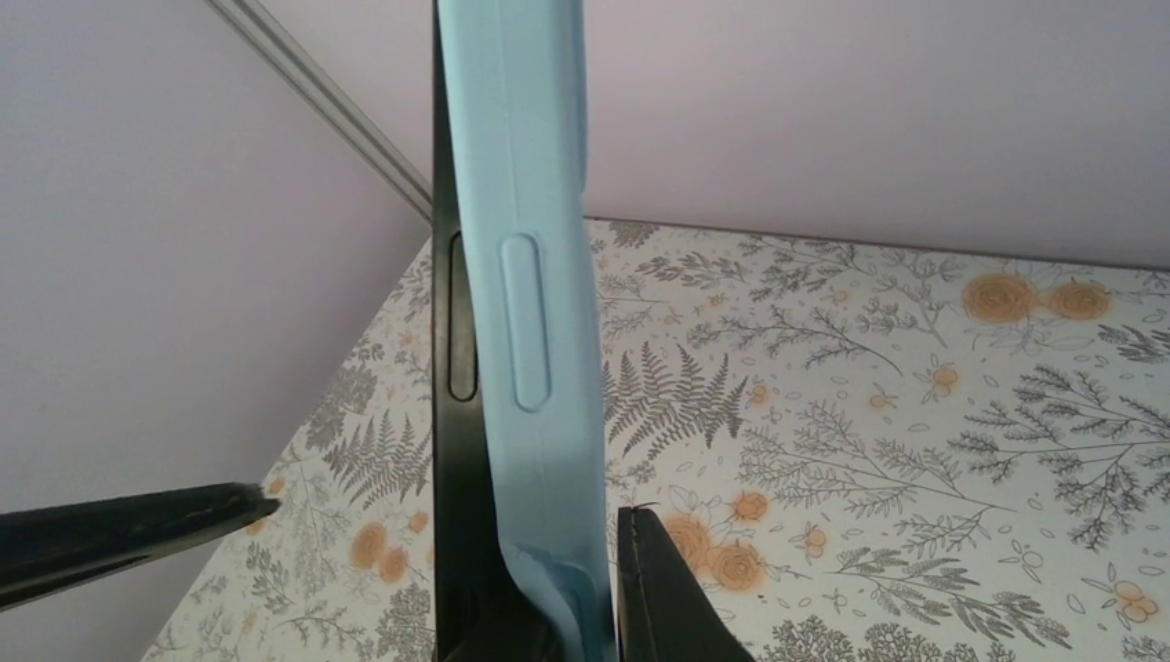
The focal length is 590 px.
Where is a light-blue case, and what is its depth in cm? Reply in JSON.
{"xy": [513, 40], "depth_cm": 5.3}
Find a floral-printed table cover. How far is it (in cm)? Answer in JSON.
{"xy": [887, 407], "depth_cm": 37.8}
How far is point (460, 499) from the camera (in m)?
0.066
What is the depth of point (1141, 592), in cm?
27.9
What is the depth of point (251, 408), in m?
0.679
